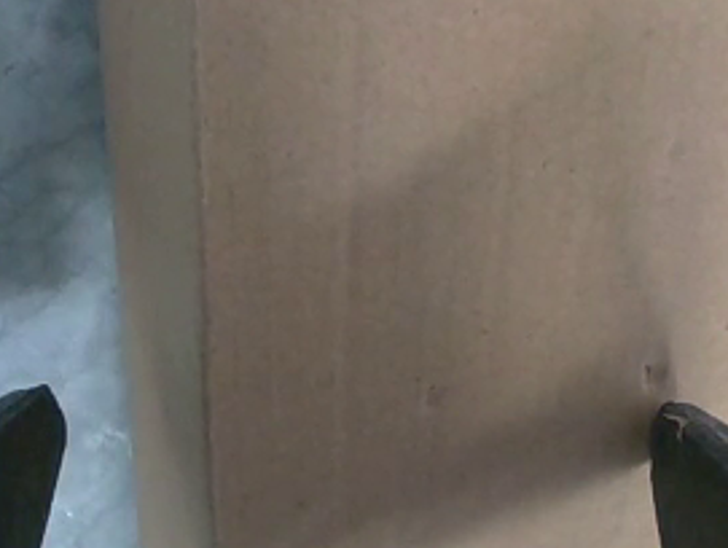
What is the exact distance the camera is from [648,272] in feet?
0.444

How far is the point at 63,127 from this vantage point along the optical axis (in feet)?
0.531

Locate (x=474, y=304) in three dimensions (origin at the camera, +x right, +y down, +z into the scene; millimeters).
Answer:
(13, 4, 128)

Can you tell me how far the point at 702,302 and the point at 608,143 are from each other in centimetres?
3.0

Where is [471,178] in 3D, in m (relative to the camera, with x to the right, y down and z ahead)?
(0.012, -0.011, 0.121)

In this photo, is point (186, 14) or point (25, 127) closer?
point (186, 14)

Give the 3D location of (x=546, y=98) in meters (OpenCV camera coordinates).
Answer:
(0.021, -0.020, 0.120)

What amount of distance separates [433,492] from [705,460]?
35 mm

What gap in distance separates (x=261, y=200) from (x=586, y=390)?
0.177 ft

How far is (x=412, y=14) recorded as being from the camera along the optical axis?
0.362ft

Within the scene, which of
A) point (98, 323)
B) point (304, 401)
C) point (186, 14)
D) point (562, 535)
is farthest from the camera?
point (98, 323)

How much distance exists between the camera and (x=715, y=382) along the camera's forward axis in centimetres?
14.8

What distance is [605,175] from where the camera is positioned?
0.127 metres

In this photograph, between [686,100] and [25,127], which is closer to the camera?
[686,100]

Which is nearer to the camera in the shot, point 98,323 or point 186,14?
point 186,14

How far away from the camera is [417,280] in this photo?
124 millimetres

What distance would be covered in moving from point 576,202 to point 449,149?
0.063ft

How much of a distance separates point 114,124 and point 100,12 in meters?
0.016

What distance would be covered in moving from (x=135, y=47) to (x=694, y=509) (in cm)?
8.9

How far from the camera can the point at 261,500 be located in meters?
0.129

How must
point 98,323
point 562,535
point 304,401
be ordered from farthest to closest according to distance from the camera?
point 98,323 > point 562,535 > point 304,401

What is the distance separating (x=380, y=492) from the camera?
13.5 cm

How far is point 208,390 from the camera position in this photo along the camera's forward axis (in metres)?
0.120
